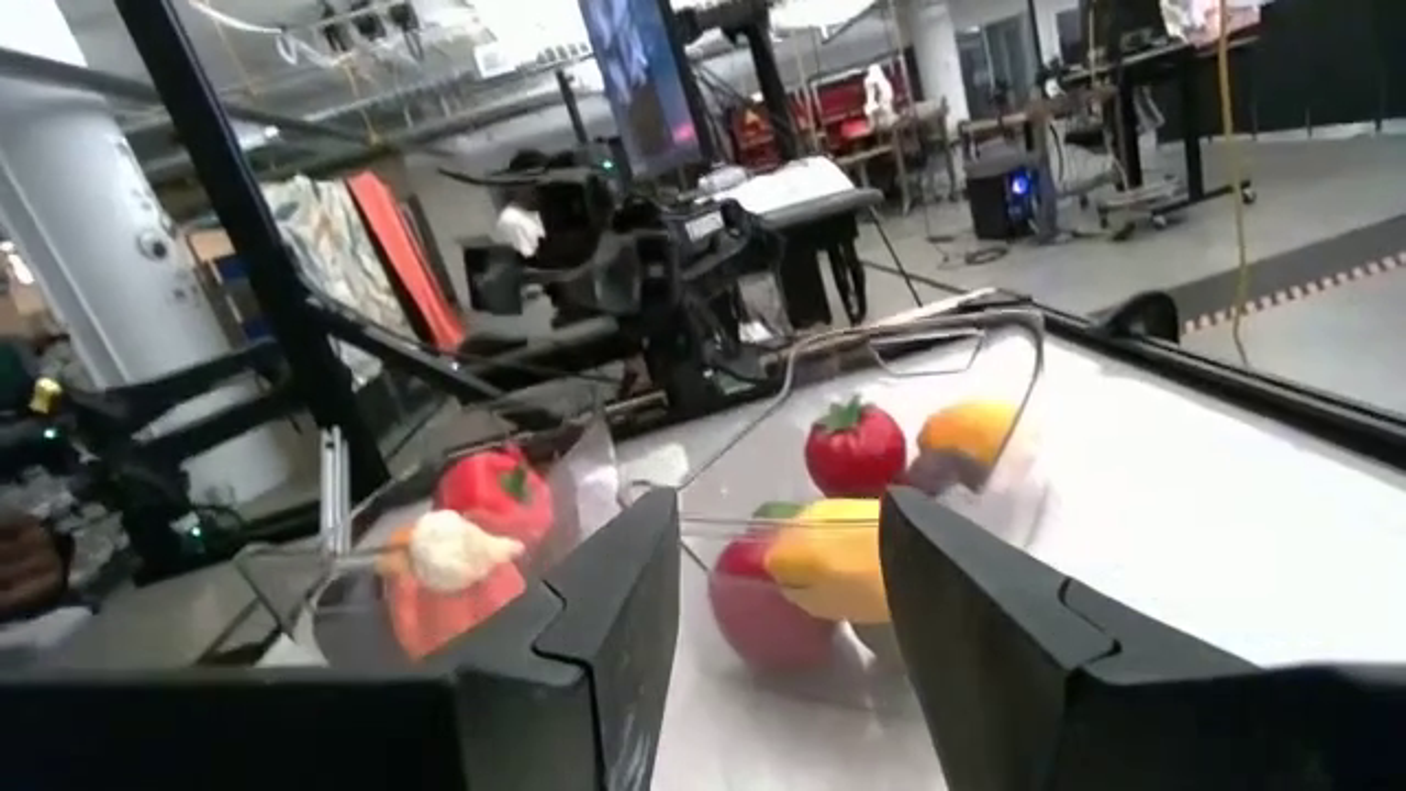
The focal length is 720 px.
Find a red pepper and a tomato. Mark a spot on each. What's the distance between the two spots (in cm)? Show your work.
Red pepper: at (515, 515), depth: about 44.9 cm
Tomato: at (857, 447), depth: about 43.5 cm
Offset across the image: about 21.7 cm
Depth offset = 44.9 - 43.5 = 1.4 cm
Total distance = sqrt(offset across the image^2 + depth offset^2) = sqrt(21.7^2 + 1.4^2) = 21.7 cm
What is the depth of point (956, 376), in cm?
66.9
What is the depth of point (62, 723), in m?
0.036
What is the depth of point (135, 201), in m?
2.612
